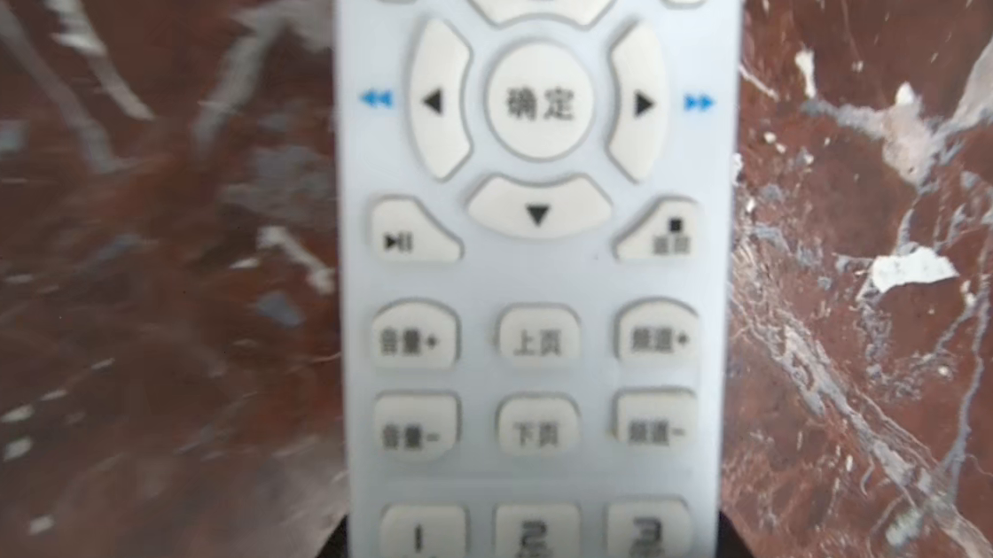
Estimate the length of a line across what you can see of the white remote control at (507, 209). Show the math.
Physical size ~ 4.6 cm
Opposite edges: (340, 209), (731, 209)
Size in pixels = 731 - 340 = 391 px
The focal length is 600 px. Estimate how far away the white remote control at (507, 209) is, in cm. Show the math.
Distance = focal length * physical size / size in pixels = 600 * 4.6 / 391 = 7.1 cm
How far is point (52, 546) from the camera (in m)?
0.110
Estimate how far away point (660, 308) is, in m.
0.072
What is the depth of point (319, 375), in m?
0.119
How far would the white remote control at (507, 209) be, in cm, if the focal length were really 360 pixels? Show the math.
Distance = focal length * physical size / size in pixels = 360 * 4.6 / 391 = 4.2 cm
